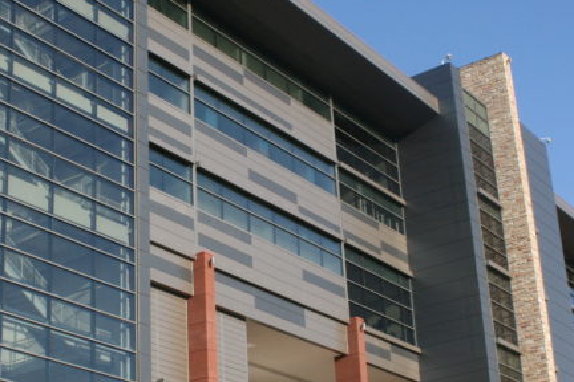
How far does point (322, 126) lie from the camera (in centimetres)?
6541

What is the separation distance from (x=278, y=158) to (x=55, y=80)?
1690 cm

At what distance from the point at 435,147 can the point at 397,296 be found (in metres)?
9.72

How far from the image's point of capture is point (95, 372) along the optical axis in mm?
43171

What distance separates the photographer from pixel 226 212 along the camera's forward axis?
55107 millimetres

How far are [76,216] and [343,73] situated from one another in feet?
81.9

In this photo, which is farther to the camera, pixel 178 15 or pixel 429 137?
pixel 429 137

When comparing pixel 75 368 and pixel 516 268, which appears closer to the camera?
pixel 75 368

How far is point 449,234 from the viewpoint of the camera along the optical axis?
68.4m

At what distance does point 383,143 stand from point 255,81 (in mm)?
13523

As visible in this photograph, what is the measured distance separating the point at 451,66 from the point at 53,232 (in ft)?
116

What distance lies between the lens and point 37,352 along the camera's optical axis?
41.0 m

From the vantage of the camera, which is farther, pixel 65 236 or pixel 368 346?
pixel 368 346

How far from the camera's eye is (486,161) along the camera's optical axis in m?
73.7

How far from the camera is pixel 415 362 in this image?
217 feet

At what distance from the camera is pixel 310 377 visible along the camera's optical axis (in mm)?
64678

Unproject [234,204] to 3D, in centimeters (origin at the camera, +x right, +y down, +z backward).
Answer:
(-251, 67, -5584)

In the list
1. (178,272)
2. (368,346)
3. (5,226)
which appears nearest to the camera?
(5,226)

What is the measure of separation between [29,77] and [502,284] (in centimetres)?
3564

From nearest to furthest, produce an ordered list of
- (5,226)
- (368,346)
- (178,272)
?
(5,226)
(178,272)
(368,346)

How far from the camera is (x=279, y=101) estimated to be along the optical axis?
62082 mm

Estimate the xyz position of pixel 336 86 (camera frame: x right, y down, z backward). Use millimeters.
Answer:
(2772, -5883, -66897)

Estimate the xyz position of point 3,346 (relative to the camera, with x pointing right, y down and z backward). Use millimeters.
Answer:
(-9799, 5401, -39601)
